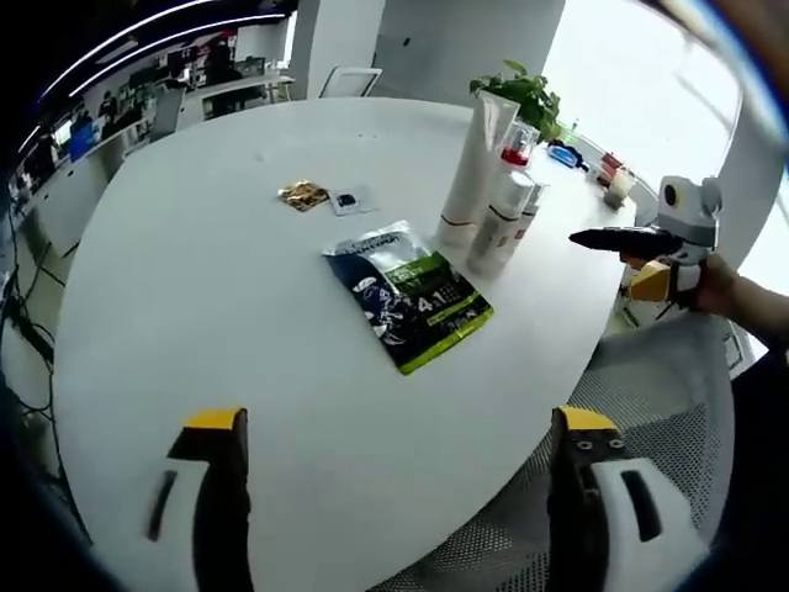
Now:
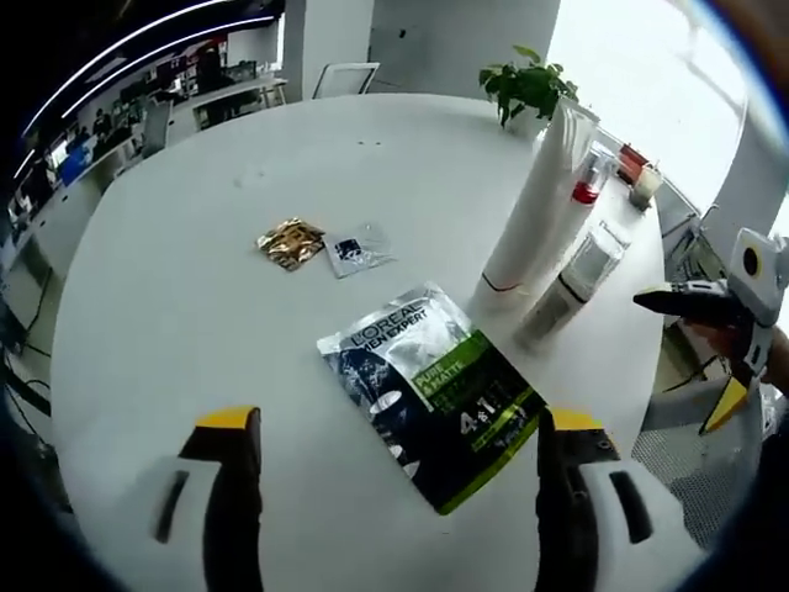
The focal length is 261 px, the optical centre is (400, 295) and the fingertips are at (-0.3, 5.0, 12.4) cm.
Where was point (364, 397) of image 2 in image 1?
[349, 281]
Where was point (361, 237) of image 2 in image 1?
[356, 194]
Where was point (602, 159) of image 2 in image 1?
[527, 133]
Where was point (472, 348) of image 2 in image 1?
[431, 261]
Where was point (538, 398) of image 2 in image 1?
[483, 301]
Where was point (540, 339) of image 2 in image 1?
[483, 256]
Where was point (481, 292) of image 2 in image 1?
[441, 230]
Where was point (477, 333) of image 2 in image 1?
[436, 253]
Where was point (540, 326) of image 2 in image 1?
[482, 244]
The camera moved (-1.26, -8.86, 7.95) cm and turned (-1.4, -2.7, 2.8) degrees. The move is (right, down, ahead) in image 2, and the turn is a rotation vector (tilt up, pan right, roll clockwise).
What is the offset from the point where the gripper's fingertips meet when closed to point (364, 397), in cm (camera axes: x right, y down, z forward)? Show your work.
Same point in image 1: (349, 281)
Lens distortion: small
Without the rotation = (349, 281) rotated by (1.4, 2.7, -2.8) degrees = (361, 277)
Shift in y = 277 − 397 = -120 px
Pixels from centre = 277 − 295 = -18 px
Depth = (focal length × move down − pixels from centre × move ahead) / shift = (261 × (-8.86) − (-18) × 7.95) / (-120) = (-2312.46 − (-143.1)) / (-120) = -2169.36 / (-120) = 18.1 cm
Right of the camera ≈ -2.7 cm
Down from the camera ≈ 7.6 cm
Offset = (right, down, depth) − fingertips = (-2.7, 7.6, 18.1) − (-0.3, 5.0, 12.4) = (-2.4, 2.6, 5.7) cm
Between the fingers? no
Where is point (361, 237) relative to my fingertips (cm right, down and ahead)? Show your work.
Same point in image 1: (356, 194)
Lens distortion: too large to triangulate
Depth ≈ 27.2 cm
Right of the camera = (x − centre x) × depth / focal length = (361 − 400) × 27.2 / 261 = -4.1 cm
Down from the camera = (y − centre y) × depth / focal length = (237 − 295) × 27.2 / 261 = -6.0 cm
Offset = (right, down, depth) − fingertips = (-4.1, -6.0, 27.2) − (-0.3, 5.0, 12.4) = (-3.8, -11.0, 14.8) cm
Between the fingers? no
